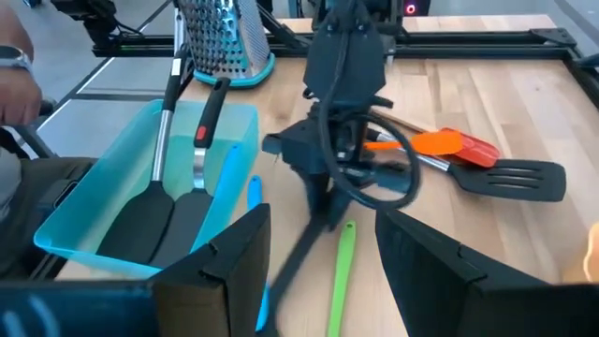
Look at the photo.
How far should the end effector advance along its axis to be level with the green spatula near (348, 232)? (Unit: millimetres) 216 mm
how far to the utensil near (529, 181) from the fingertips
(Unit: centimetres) 35.6 cm
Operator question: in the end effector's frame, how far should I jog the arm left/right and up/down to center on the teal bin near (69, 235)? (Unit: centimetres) 29.1 cm to the left, then 15.2 cm down
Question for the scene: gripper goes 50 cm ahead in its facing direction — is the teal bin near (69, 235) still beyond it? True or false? false
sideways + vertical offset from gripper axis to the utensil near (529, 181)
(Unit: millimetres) 260 mm to the right, then 83 mm down
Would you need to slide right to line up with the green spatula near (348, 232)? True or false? true
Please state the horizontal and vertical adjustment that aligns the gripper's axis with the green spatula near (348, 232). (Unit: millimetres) 49 mm to the right, then 145 mm down
